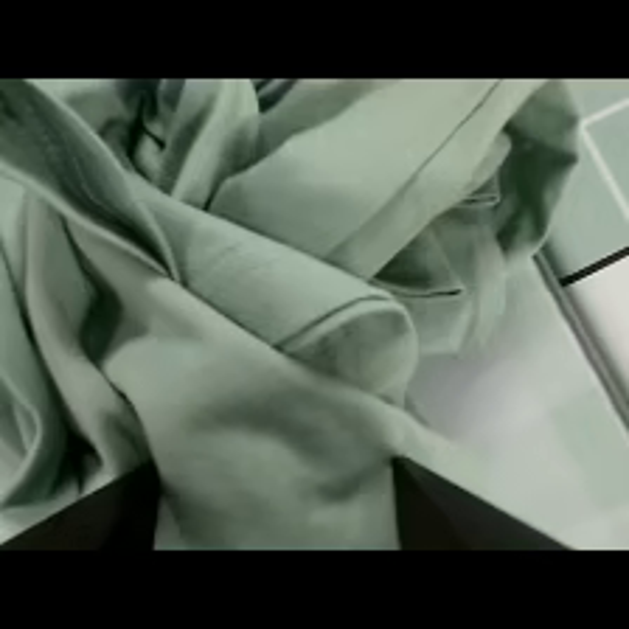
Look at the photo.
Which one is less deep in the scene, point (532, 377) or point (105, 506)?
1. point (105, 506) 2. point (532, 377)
1
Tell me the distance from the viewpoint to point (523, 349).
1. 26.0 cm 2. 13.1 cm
1
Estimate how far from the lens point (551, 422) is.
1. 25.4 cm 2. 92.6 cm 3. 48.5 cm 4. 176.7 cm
1
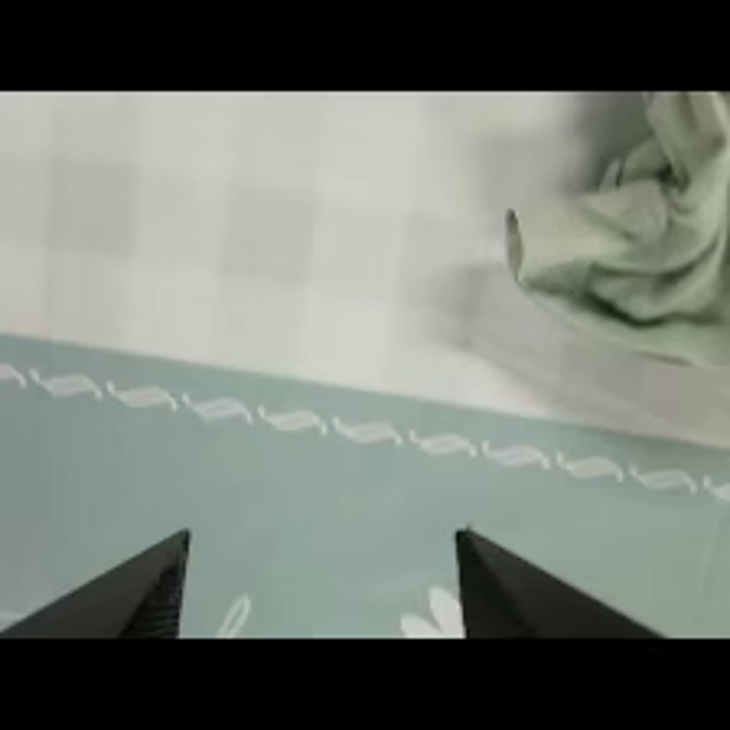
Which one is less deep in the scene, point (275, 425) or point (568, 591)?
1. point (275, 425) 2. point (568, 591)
2
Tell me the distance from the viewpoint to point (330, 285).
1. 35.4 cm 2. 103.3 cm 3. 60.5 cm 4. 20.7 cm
1
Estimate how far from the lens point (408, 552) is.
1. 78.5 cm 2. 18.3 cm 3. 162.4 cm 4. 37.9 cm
4
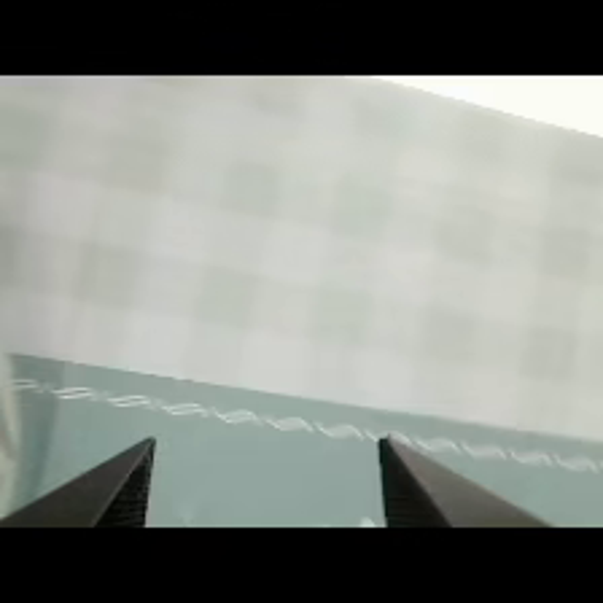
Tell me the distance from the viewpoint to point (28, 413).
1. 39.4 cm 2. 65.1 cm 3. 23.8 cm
1
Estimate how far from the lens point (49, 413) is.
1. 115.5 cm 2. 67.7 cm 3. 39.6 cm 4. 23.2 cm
3
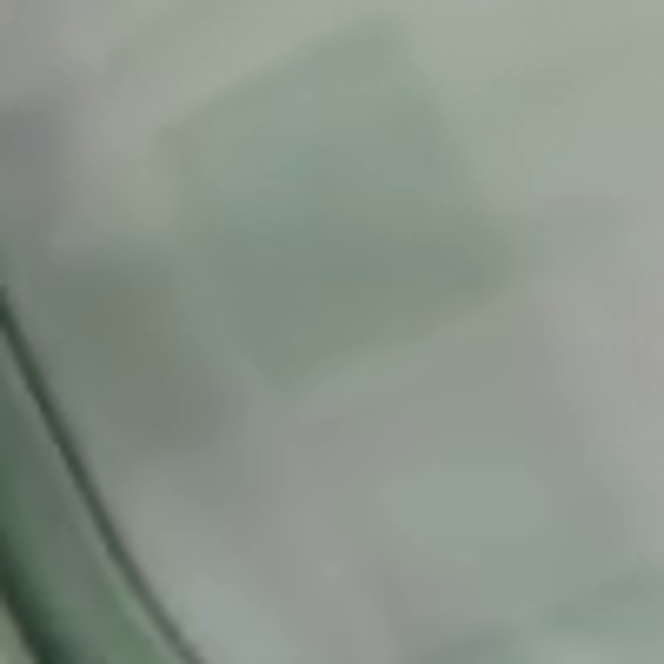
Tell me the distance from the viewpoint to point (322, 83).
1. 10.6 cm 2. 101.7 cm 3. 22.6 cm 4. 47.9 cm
3
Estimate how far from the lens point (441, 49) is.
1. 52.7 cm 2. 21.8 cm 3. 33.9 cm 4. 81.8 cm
2
